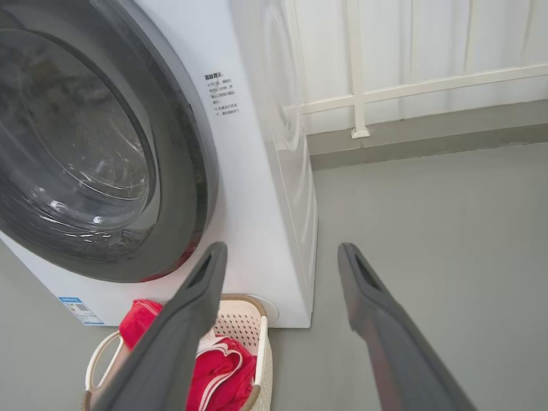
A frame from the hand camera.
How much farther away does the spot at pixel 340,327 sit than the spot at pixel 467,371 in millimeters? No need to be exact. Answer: 131 mm.
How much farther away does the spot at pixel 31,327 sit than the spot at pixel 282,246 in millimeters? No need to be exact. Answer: 348 mm.
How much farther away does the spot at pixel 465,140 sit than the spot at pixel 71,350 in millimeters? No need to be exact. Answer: 425 mm.
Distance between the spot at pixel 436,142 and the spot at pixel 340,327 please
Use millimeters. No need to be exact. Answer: 917 mm.
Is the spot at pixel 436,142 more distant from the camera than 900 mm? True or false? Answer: True.
